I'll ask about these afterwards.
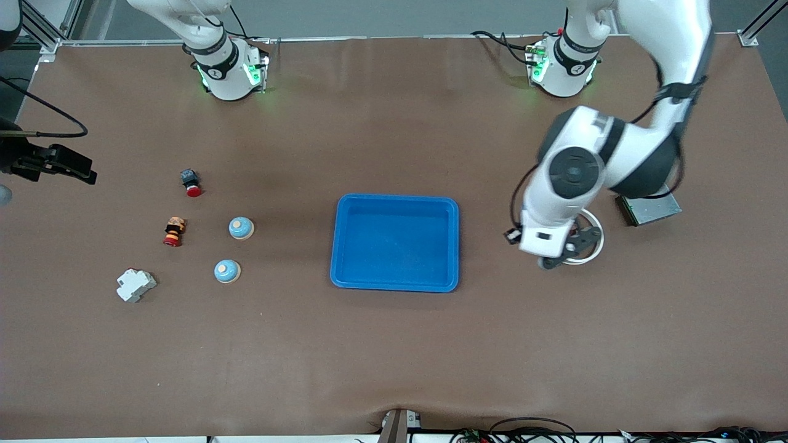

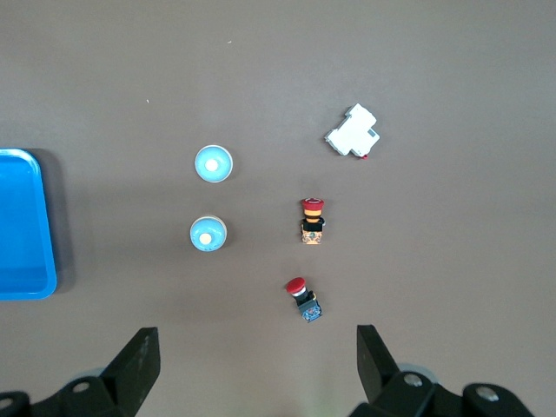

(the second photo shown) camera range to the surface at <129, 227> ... 602mm
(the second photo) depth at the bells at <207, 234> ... 570mm
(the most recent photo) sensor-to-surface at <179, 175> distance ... 587mm
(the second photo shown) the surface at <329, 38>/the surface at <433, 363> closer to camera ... the surface at <329, 38>
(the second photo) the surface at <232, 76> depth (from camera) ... 557mm
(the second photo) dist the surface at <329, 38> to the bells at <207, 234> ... 385mm
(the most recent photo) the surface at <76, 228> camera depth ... 598mm
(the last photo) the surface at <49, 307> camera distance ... 627mm
